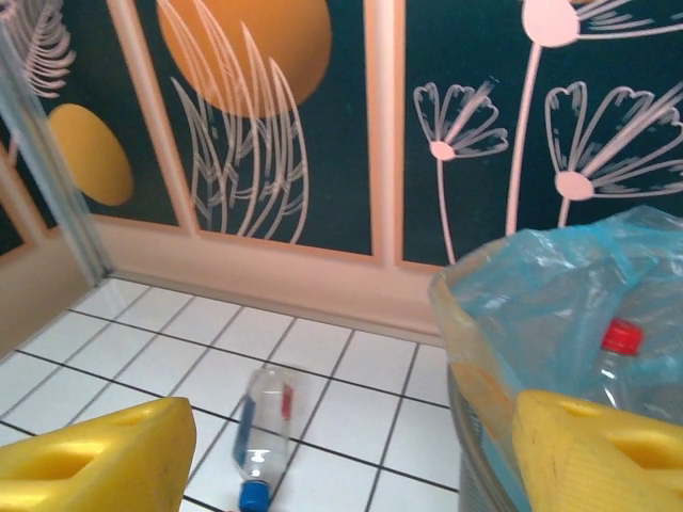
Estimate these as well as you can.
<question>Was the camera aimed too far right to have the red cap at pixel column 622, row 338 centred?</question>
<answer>No.</answer>
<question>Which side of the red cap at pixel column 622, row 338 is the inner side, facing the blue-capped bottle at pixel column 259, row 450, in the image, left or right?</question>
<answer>Left.</answer>
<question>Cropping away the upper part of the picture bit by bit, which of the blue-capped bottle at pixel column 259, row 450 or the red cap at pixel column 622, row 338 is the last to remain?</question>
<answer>The blue-capped bottle.</answer>
